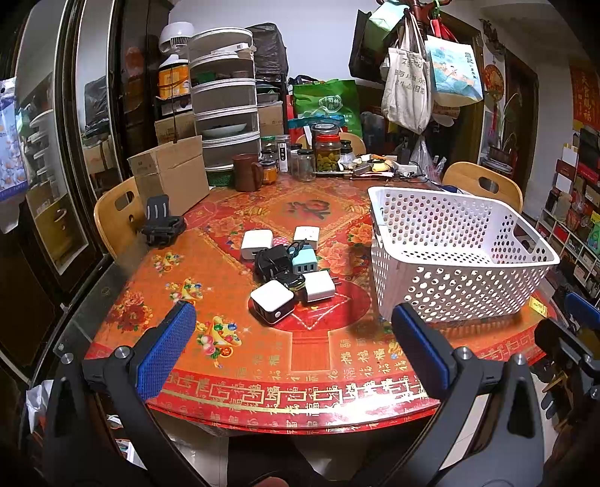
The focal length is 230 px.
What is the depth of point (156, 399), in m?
0.192
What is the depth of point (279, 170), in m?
0.874
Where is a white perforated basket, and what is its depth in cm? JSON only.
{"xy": [449, 254], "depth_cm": 38.6}
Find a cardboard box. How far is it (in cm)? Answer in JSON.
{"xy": [171, 169], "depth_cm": 54.6}
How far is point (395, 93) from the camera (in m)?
0.858
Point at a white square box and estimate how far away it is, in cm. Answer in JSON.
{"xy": [255, 241], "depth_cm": 42.7}
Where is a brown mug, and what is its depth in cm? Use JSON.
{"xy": [246, 166], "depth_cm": 70.5}
